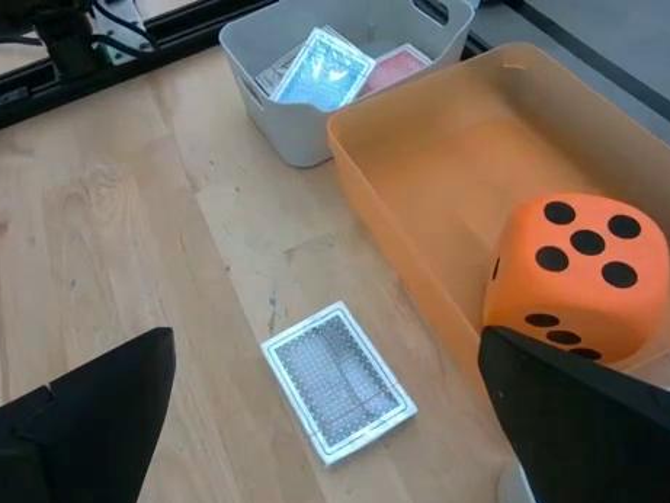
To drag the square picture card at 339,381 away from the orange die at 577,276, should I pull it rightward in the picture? no
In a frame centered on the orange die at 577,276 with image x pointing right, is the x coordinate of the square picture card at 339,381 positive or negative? negative
